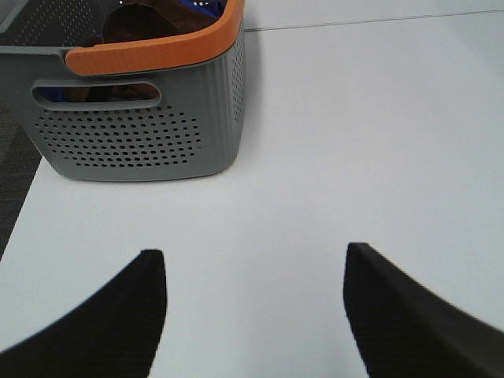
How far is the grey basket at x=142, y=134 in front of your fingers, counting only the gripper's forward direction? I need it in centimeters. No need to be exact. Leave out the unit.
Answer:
30
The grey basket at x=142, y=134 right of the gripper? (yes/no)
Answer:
no
